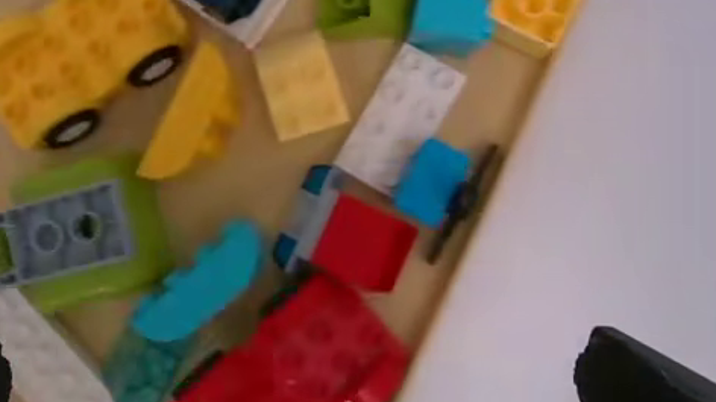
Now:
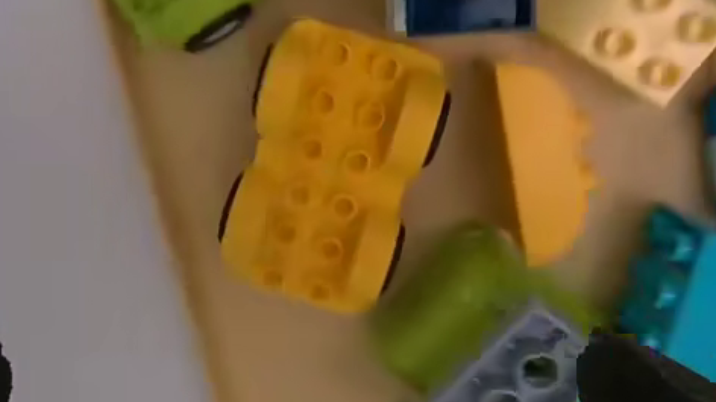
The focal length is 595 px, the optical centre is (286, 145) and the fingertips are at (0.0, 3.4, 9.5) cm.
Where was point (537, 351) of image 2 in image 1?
[93, 211]
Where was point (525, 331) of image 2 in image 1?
[95, 194]
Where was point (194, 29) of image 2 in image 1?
out of view
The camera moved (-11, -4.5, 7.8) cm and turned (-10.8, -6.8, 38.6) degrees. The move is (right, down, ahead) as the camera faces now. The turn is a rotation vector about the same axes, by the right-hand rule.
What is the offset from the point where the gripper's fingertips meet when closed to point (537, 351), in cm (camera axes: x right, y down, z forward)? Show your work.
Match in image 1: (93, 211)
Lens distortion: small
Without the rotation = (93, 211) rotated by (10.8, 6.8, -38.6) degrees = (210, 185)
Shift in x = 210 - 537 = -327 px
Pixels from centre = 210 - 286 = -76 px
Depth = (focal length * move right - pixels from centre * move ahead) / shift = (595 * (-11) - (-76) * 7.8) / (-327) = (-6545 - (-592.8)) / (-327) = -5952.2 / (-327) = 18.2 cm
Right of the camera ≈ 7.8 cm
Down from the camera ≈ 6.4 cm
Offset = (right, down, depth) - fingertips = (7.8, 6.4, 18.2) - (0.0, 3.4, 9.5) = (7.8, 3.0, 8.7) cm
Between the fingers? no
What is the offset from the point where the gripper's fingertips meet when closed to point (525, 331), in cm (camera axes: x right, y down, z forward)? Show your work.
Match in image 1: (95, 194)
Lens distortion: small
Without the rotation = (95, 194) rotated by (10.8, 6.8, -38.6) degrees = (201, 172)
Shift in x = 201 - 525 = -324 px
Pixels from centre = 201 - 286 = -85 px
Depth = (focal length * move right - pixels from centre * move ahead) / shift = (595 * (-11) - (-85) * 7.8) / (-324) = (-6545 - (-663)) / (-324) = -5882 / (-324) = 18.2 cm
Right of the camera = (x - centre x) * depth / focal length = (525 - 286) * 18.2 / 595 = 7.3 cm
Down from the camera = (y - centre y) * depth / focal length = (331 - 145) * 18.2 / 595 = 5.7 cm
Offset = (right, down, depth) - fingertips = (7.3, 5.7, 18.2) - (0.0, 3.4, 9.5) = (7.3, 2.3, 8.7) cm
Between the fingers? no
